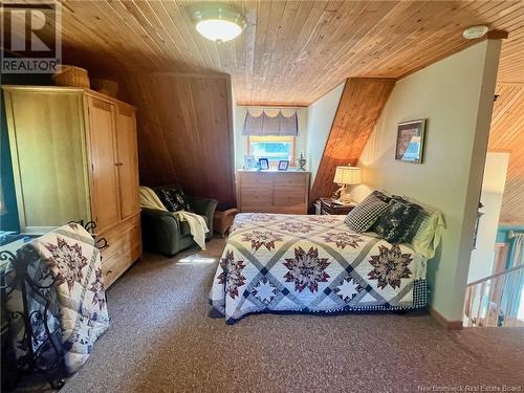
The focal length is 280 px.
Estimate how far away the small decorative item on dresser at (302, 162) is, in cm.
555.9
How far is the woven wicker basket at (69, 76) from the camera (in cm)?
214.6
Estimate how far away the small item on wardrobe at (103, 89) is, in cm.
262.7
